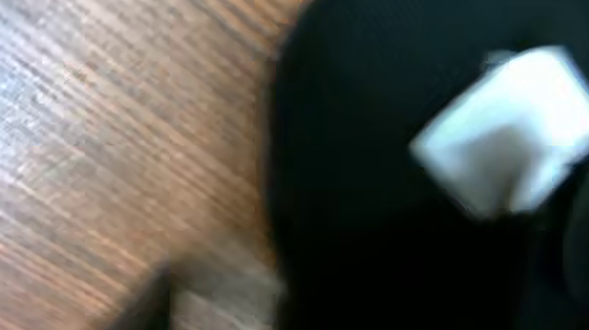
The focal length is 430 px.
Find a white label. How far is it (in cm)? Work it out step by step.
Pixel: (514, 130)
Opposite edges: (453, 198), (575, 65)
Apparent size = √((575 - 453)² + (198 - 65)²) = 180 px
Real size ≈ 3.5 cm
Depth = focal length × real size / apparent size = 430 × 3.5 / 180 = 8.4 cm
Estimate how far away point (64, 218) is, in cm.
9.8
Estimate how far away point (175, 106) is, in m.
0.091
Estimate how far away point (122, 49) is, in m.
0.087
